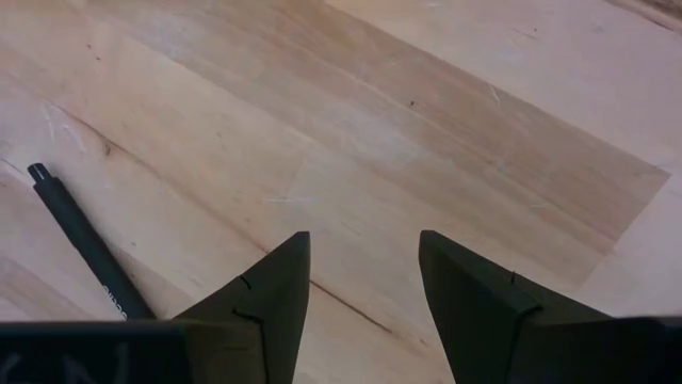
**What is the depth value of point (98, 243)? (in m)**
Looks like 0.159 metres.

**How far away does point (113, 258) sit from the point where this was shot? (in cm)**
I'd say 16.1 centimetres.

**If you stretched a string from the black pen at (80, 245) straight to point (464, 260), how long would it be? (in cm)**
Roughly 16.6 centimetres.

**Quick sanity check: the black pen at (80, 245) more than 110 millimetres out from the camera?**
Yep.

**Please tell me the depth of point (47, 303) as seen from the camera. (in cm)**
I'd estimate 18.2 centimetres.

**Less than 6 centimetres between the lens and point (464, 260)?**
Nope.

